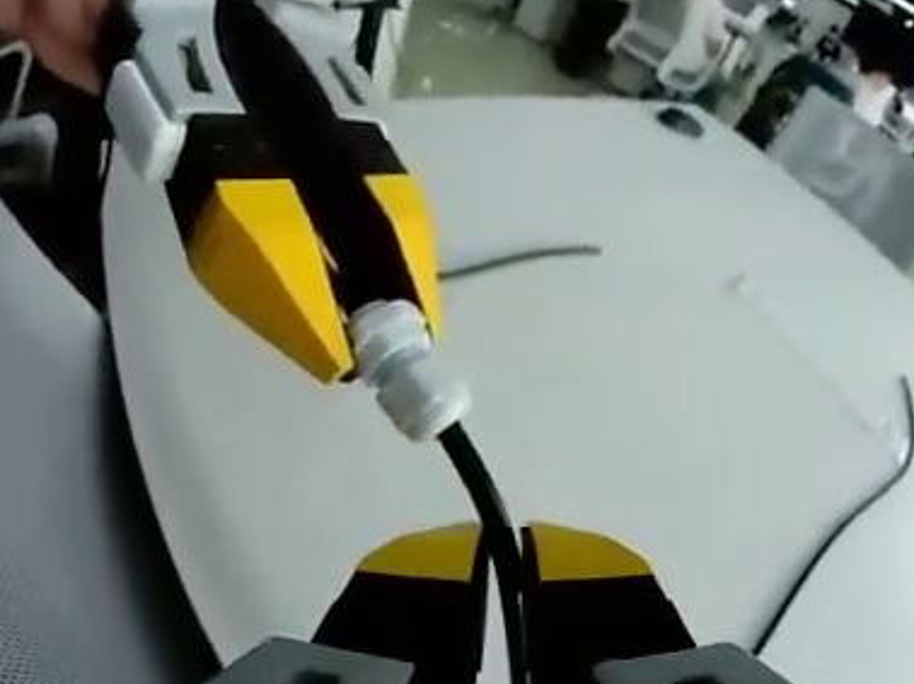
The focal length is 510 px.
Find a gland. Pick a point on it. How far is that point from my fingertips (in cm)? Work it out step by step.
Where the fingertips would meet: pixel (502, 510), depth ≈ 12.5 cm
Gland: pixel (407, 368), depth ≈ 10.4 cm
Ahead = object depth − fingertip depth = 10.4 − 12.5 = -2.1 cm
Right of the fingertips ≈ -2.0 cm
Down from the fingertips ≈ -4.3 cm
Distance = √(ahead² + right² + down²) = √((-2.1)² + (-2.0)² + (-4.3)²) = 5.2 cm
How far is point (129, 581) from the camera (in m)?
0.18
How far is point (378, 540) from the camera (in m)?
0.25
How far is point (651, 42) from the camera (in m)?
2.55
